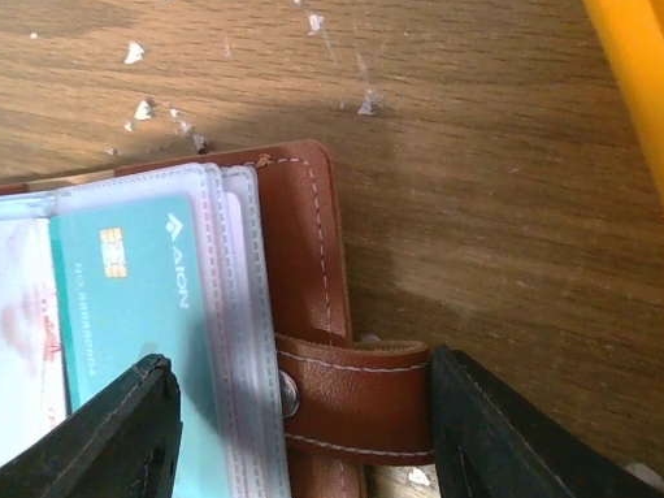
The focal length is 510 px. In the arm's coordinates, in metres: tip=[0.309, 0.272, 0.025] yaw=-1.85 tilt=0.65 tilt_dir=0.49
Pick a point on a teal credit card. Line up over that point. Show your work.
Teal credit card: pixel (131, 303)
Spot straight below the gripper: (304, 382)
Offset right in the picture ≈ -0.040 m
Offset up in the picture ≈ 0.012 m
Picture right, in the arm's axes = (cos(yaw), sin(yaw)) = (cos(-1.85), sin(-1.85)) = (-0.276, -0.961)
Picture up, in the arm's axes = (-sin(yaw), cos(yaw)) = (0.961, -0.276)
Move = offset right × picture right + offset up × picture up = -0.040 × (-0.276, -0.961) + 0.012 × (0.961, -0.276) = (0.023, 0.035) m
Goal = tip + move = (0.309, 0.272) + (0.023, 0.035) = (0.332, 0.307) m
Length of the move = √(0.023² + 0.035²) = 0.042 m
Lined up already (within 0.02 m)? 0.042 ≥ 0.02, so no
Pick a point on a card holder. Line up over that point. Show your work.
Card holder: pixel (361, 393)
Spot straight below the gripper: (304, 382)
Offset right in the picture ≈ 0.011 m
Offset up in the picture ≈ -0.001 m
Picture right, in the arm's axes = (cos(yaw), sin(yaw)) = (cos(-1.85), sin(-1.85)) = (-0.276, -0.961)
Picture up, in the arm's axes = (-sin(yaw), cos(yaw)) = (0.961, -0.276)
Move = offset right × picture right + offset up × picture up = 0.011 × (-0.276, -0.961) + (-0.001) × (0.961, -0.276) = (-0.004, -0.010) m
Goal = tip + move = (0.309, 0.272) + (-0.004, -0.010) = (0.305, 0.262) m
Length of the move = √((-0.004)² + (-0.010)²) = 0.011 m
Lined up already (within 0.02 m)? 0.011 < 0.02, so yes
